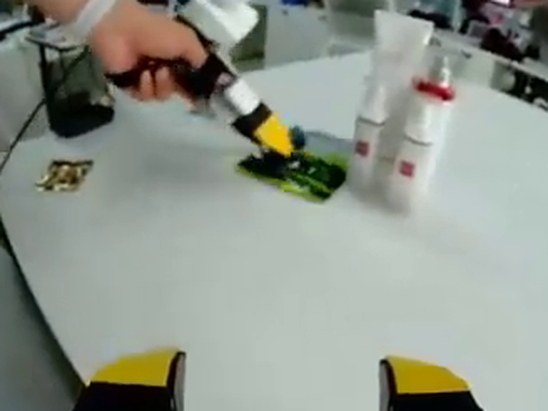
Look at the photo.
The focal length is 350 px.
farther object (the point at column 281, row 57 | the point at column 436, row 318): The point at column 281, row 57
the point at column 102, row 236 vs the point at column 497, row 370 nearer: The point at column 497, row 370
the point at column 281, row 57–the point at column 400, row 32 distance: 272 cm
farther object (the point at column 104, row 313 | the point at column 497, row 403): The point at column 104, row 313
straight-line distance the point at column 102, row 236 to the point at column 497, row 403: 34 cm
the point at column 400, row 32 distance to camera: 30 cm
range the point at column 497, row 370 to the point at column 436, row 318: 6 cm
